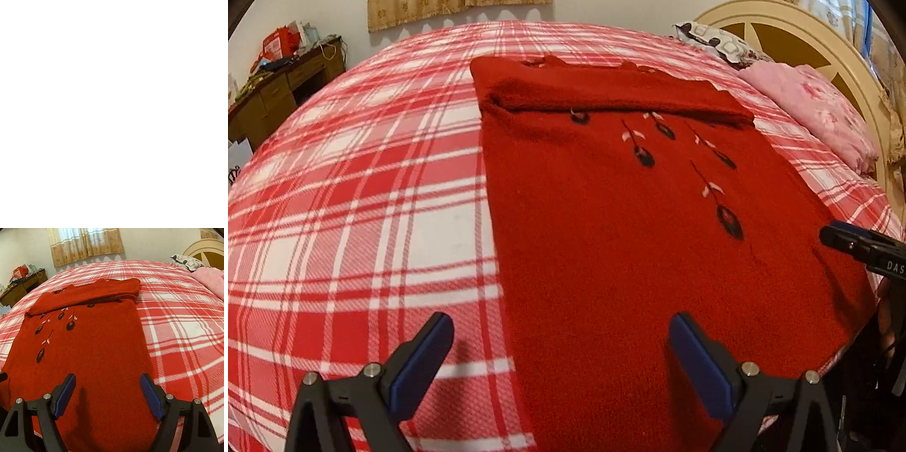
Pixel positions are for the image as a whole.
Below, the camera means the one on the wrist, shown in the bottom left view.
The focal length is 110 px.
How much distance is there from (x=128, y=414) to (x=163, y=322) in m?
0.164

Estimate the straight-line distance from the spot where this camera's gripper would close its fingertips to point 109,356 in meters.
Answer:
0.031

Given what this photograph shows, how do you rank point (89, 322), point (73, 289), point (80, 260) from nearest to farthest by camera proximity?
point (89, 322) → point (73, 289) → point (80, 260)

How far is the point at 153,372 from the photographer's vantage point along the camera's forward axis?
122mm

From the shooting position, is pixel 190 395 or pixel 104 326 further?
pixel 104 326

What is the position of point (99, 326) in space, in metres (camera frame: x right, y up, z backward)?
(-0.023, 0.026, -0.195)

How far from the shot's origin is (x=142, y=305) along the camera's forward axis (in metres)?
0.240

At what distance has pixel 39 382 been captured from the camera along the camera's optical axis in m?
0.131

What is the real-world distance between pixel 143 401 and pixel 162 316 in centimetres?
16.5

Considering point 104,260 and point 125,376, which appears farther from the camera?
point 104,260

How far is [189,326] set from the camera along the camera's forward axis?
160 mm

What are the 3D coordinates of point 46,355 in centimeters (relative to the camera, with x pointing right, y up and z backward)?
(-11.9, -2.6, -16.6)

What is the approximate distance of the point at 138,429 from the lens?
0.079 meters

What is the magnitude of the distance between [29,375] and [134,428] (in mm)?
187

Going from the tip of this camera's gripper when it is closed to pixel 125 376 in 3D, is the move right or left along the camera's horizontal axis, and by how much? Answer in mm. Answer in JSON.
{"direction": "right", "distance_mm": 20}

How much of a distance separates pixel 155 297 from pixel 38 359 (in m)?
0.318

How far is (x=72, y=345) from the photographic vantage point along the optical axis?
17.3cm

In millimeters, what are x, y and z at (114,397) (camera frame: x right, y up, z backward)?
(3, -66, -109)

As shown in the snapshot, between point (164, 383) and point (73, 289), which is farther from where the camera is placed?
point (73, 289)

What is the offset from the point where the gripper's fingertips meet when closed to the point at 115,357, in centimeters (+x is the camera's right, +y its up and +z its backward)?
(0.8, 2.0, -1.9)

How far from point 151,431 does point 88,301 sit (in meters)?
0.292

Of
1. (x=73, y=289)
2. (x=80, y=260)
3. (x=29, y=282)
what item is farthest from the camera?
(x=80, y=260)

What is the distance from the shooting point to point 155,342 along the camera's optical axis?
0.508 feet

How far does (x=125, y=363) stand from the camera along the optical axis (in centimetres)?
13.8

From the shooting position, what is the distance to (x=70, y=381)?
0.303ft

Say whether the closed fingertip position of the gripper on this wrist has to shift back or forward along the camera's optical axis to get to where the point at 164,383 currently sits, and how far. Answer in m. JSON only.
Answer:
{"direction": "back", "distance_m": 0.019}

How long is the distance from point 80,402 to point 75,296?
0.948ft
